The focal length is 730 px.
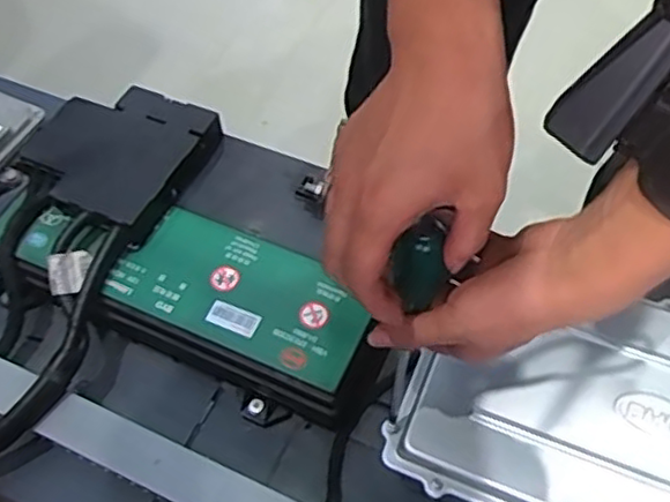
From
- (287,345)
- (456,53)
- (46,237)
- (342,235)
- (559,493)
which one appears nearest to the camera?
(456,53)

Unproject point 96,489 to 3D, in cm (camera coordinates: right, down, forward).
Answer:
(-19.1, 19.2, 58.2)

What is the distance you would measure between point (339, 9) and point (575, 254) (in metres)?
1.060

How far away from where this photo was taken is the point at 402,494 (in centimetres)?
57.7

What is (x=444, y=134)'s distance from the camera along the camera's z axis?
1.075ft

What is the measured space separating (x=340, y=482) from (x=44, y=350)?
0.292 m

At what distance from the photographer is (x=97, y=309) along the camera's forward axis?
1.976ft

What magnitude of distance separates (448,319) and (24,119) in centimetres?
54.8

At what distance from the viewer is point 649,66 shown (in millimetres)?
311

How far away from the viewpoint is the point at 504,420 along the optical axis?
0.519 m

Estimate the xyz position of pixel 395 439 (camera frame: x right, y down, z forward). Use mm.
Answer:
(43, 135, 525)

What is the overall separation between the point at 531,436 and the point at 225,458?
9.54 inches

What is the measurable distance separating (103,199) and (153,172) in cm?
4.9

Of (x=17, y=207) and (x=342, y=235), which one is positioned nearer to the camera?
(x=342, y=235)

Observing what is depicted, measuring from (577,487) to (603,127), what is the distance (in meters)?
0.276

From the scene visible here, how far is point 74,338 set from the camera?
0.581 m

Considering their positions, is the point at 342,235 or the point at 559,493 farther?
the point at 559,493

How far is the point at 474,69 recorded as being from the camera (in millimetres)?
324

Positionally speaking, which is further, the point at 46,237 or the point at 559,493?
the point at 46,237

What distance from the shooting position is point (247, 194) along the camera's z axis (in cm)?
65.7

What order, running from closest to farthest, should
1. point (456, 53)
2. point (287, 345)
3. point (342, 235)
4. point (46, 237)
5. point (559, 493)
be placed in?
1. point (456, 53)
2. point (342, 235)
3. point (559, 493)
4. point (287, 345)
5. point (46, 237)

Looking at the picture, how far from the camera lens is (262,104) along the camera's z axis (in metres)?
1.217

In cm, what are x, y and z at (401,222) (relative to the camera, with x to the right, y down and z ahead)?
(3.1, -1.3, 33.6)
